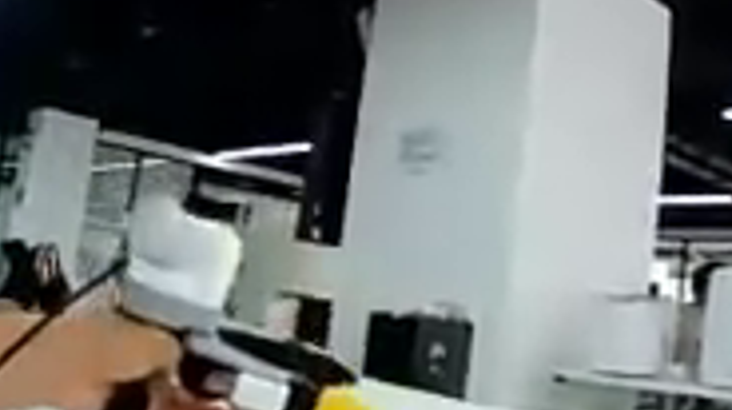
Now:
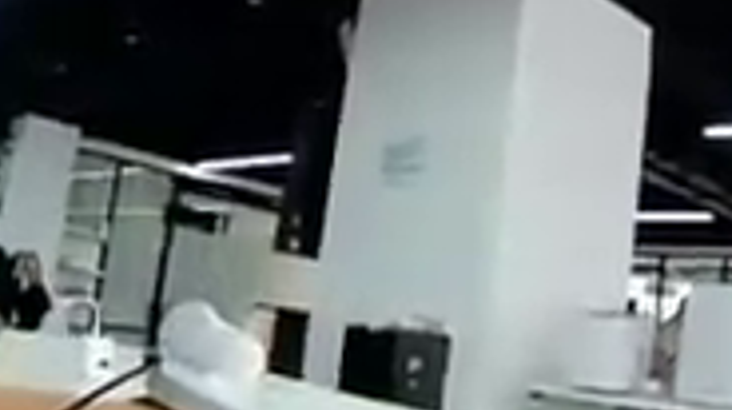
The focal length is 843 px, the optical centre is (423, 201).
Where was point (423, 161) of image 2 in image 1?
[442, 148]
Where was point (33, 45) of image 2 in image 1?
[50, 40]
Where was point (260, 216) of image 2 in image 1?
[281, 206]
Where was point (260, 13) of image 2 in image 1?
[275, 3]
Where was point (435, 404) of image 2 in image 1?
[458, 389]
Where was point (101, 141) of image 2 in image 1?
[120, 133]
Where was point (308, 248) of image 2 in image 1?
[329, 237]
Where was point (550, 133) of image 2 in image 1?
[569, 118]
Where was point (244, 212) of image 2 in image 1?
[265, 202]
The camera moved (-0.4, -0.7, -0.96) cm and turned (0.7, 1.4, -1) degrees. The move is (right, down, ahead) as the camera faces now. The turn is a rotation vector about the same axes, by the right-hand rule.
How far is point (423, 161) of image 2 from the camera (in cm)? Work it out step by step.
Same point in image 1: (442, 148)
Lens distortion: small
With the camera's turn undone = (442, 148) rotated by (-0.7, -1.4, 1) degrees = (422, 159)
Shift in y = 159 - 161 = -2 px, too small to triangulate
Estimated depth ≈ 366.1 cm
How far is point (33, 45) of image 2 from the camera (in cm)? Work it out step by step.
Same point in image 1: (50, 40)
Lens distortion: too large to triangulate
Estimated depth ≈ 543.5 cm
